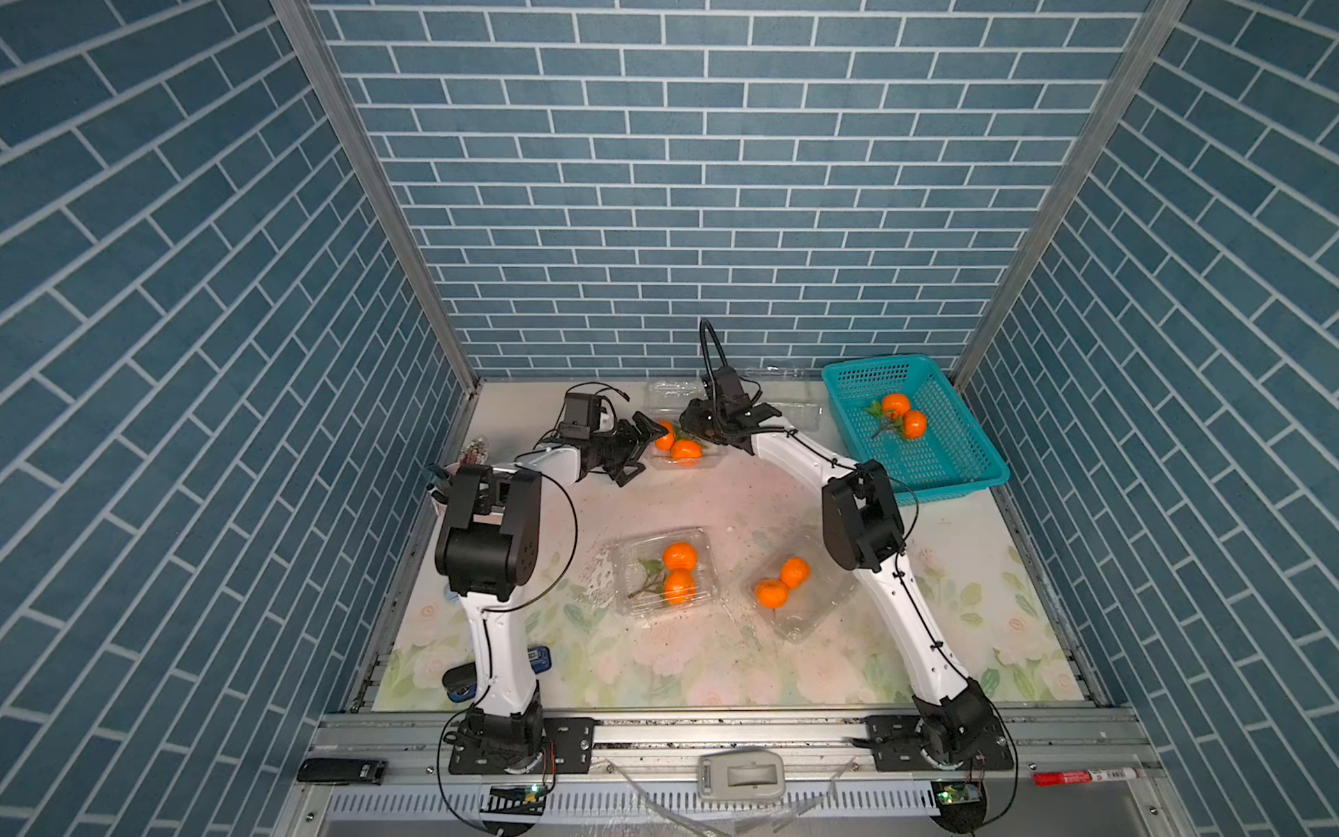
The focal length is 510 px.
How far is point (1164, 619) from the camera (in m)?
0.724
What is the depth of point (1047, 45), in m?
0.756
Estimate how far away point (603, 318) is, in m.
1.133
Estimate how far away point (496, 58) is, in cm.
76.4
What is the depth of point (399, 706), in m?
0.790
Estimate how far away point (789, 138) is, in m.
0.847
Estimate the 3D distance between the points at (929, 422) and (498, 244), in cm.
96.5
